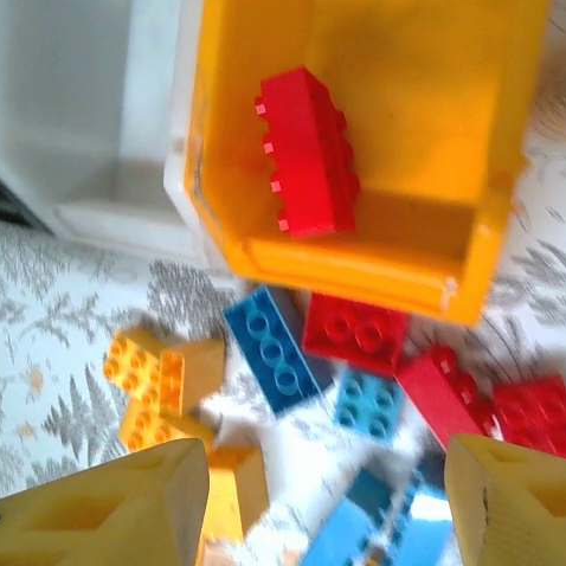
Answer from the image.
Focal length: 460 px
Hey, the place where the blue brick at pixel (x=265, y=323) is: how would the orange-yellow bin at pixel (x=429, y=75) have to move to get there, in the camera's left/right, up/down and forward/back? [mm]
81 left, 121 down and 28 forward
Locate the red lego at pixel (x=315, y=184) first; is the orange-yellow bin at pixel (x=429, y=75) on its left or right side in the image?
right
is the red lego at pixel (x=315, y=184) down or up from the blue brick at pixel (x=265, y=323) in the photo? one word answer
up
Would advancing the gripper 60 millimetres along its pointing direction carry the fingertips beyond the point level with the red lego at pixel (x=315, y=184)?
No.
